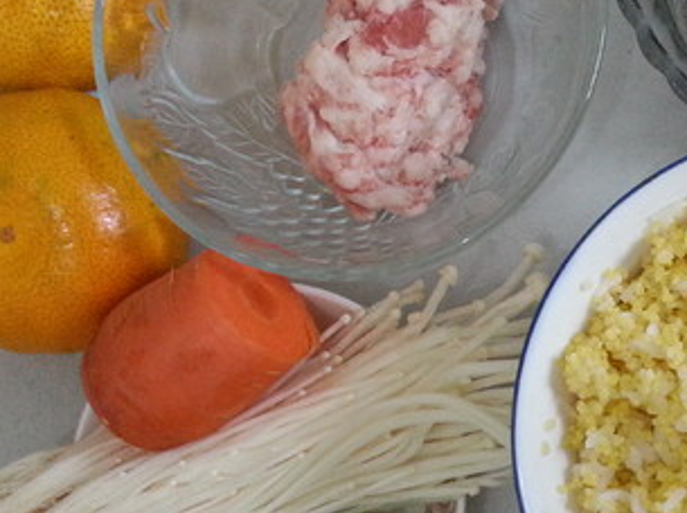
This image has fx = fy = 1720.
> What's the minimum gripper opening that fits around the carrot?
Around 4.4 centimeters, I'd say.
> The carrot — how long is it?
Roughly 6.5 centimeters at its longest.
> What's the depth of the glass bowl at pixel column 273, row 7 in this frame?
Roughly 50.7 centimeters.
